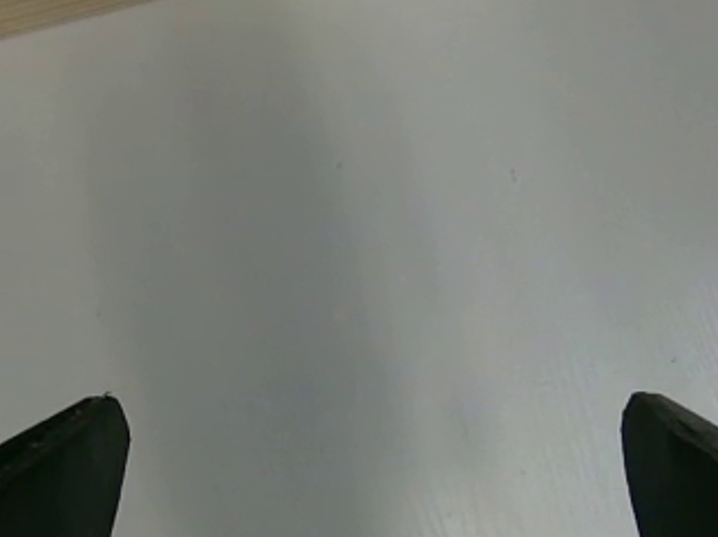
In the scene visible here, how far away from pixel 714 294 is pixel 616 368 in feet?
0.197

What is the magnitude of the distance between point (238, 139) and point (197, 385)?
4.85 inches

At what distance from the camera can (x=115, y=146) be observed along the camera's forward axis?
1.445 ft

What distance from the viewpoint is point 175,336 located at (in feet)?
1.394

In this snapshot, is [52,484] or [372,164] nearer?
[52,484]

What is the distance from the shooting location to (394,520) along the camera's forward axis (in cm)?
40.8

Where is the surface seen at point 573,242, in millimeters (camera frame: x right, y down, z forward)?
(104, -12, 425)

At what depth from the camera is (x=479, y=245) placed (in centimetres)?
42.7

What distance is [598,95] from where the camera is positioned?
1.430 ft

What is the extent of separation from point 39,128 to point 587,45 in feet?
0.913

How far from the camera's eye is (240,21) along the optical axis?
44.8 cm

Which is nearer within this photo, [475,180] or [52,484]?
[52,484]

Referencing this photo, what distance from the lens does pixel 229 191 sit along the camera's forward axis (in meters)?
0.435

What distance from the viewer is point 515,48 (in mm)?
441

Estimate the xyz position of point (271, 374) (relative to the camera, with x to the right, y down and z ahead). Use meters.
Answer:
(-0.042, 0.051, 0.421)

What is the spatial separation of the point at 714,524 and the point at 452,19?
0.372 meters

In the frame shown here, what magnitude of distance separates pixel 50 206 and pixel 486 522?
0.863 ft

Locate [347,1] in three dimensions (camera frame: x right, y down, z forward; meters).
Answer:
(-0.006, -0.135, 0.448)

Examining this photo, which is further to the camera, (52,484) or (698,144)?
(698,144)

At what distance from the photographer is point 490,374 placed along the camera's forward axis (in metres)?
0.417

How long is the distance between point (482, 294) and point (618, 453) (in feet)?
0.325
